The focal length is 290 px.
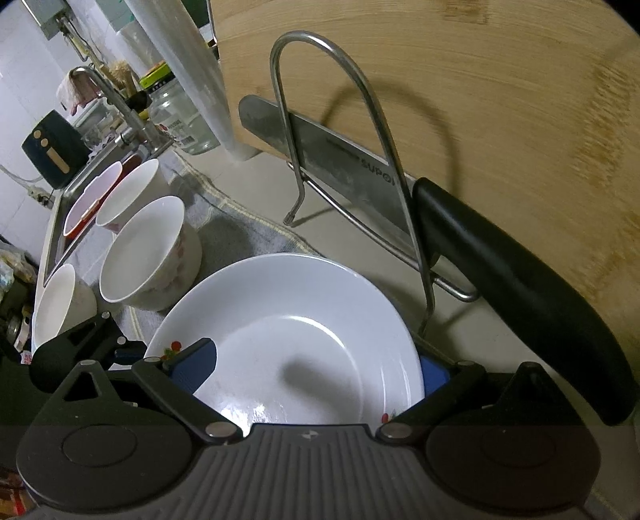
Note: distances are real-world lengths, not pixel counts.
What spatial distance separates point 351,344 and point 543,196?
0.12 metres

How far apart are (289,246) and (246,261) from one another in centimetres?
4.9

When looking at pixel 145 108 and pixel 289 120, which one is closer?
pixel 289 120

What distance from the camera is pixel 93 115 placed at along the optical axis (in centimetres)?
101.5

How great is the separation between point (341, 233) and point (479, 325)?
0.12m

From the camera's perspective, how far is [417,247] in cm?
12.3

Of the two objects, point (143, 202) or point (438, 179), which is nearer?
point (438, 179)

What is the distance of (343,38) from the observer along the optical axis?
4.11 inches

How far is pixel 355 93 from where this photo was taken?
12.1 cm

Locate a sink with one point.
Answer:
(80, 188)

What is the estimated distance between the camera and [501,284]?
8.9cm

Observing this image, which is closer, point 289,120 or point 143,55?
point 289,120

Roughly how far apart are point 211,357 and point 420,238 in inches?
4.21

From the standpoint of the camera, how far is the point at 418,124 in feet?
0.35

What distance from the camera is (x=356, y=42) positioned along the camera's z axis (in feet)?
0.33

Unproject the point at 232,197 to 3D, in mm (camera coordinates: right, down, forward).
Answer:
(-82, -81, 300)

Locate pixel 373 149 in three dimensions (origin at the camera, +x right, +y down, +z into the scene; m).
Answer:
(0.030, -0.058, 0.128)

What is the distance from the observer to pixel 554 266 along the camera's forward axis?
0.08 metres
